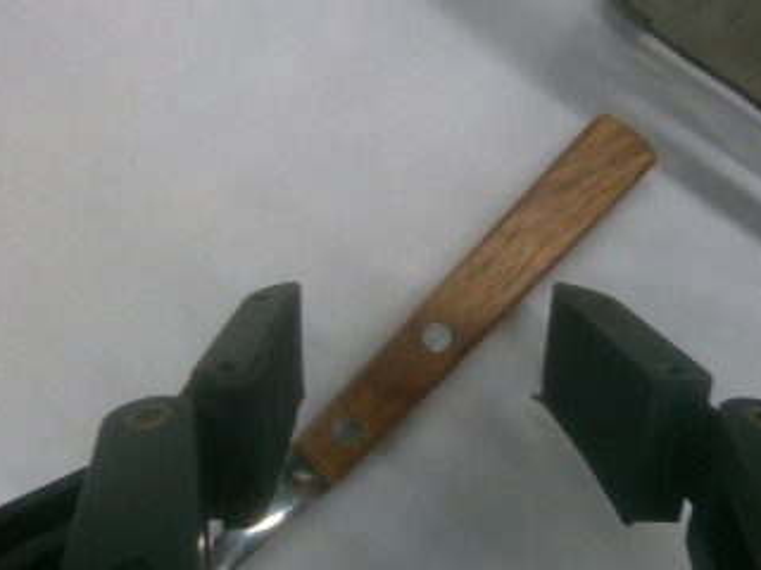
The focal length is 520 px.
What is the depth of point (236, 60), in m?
0.127
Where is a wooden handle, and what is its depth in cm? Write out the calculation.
Location: (493, 286)
Edges: (315, 466), (634, 130)
Size in pixels = √((634 − 315)² + (466 − 130)²) = 463 px
Actual size ≈ 9.8 cm
Distance = focal length × actual size / size in pixels = 520 × 9.8 / 463 = 11.0 cm
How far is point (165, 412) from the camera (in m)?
0.064
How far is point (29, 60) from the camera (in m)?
0.132
